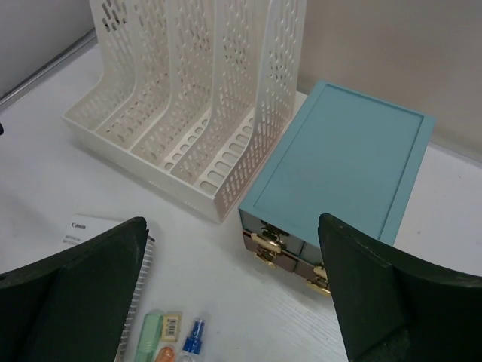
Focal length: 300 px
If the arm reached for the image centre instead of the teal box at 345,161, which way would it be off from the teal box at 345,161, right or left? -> left
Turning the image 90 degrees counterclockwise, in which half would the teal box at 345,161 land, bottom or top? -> top
